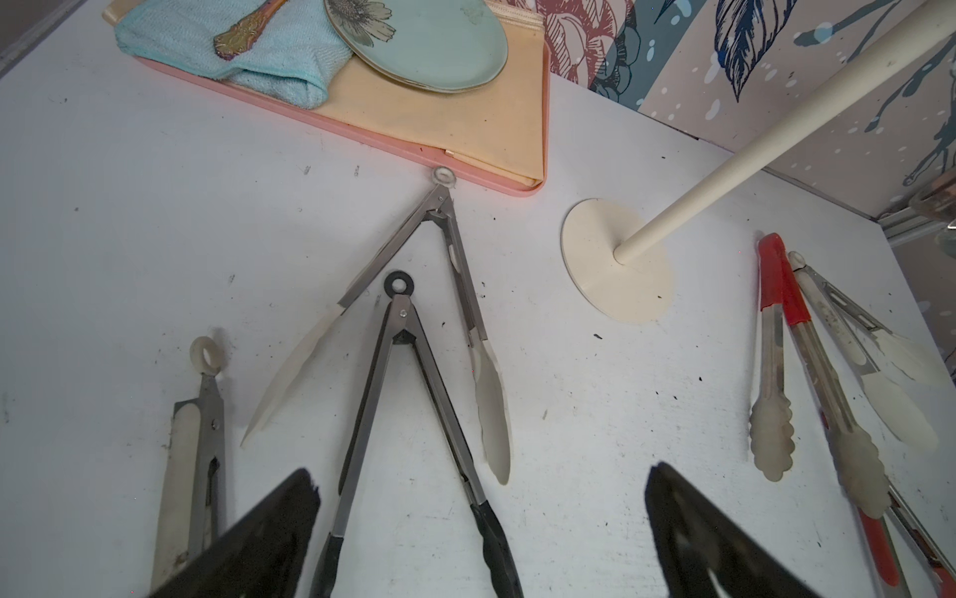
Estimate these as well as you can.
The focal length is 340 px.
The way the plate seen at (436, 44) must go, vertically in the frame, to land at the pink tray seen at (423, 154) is down.
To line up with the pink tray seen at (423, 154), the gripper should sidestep left.
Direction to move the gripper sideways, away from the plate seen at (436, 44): right.
